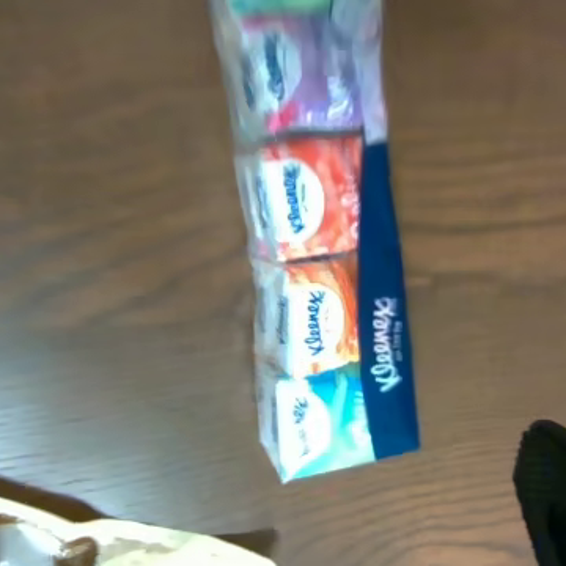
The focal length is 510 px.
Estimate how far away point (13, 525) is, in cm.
27.0
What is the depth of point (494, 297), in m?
0.32
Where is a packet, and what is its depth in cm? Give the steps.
Pixel: (299, 175)
Endpoints: (296, 139), (313, 257)
Size in pixels = sqrt((313 - 296)^2 + (257 - 139)^2) = 119 px
True size ≈ 5.2 cm
Depth = focal length * true size / size in pixels = 510 * 5.2 / 119 = 22.3 cm
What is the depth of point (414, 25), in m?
0.29
